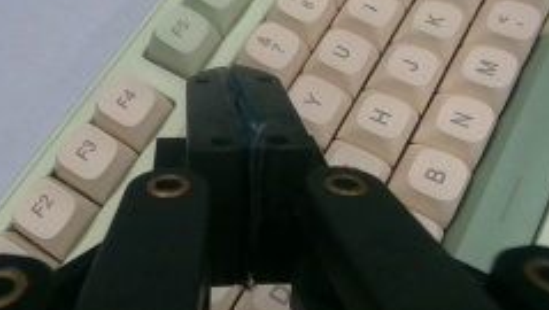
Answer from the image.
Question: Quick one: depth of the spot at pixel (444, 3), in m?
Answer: 0.16

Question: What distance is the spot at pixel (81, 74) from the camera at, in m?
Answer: 0.19

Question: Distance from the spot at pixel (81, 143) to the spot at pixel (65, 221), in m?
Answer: 0.02

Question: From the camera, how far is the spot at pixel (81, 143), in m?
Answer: 0.13

